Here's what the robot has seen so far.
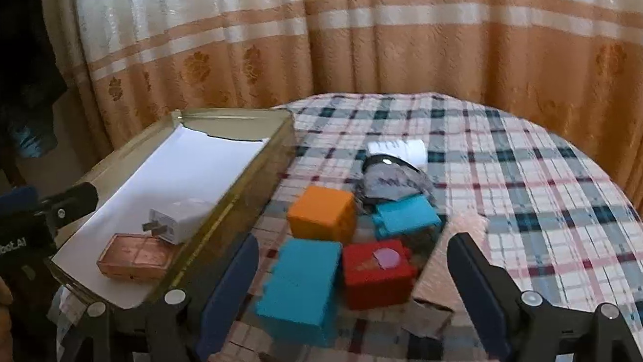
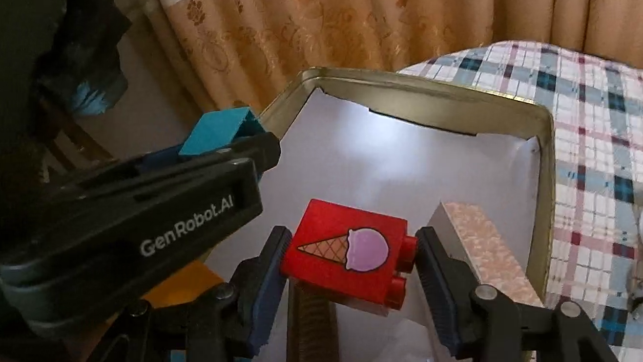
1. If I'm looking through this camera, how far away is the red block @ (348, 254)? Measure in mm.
The red block @ (348, 254) has a depth from the camera of 97 mm.
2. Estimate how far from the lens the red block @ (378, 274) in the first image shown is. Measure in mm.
From the lens, the red block @ (378, 274) in the first image shown is about 167 mm away.
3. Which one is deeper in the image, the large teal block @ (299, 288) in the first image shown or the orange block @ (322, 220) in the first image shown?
When the orange block @ (322, 220) in the first image shown and the large teal block @ (299, 288) in the first image shown are compared by camera distance, the farther is the orange block.
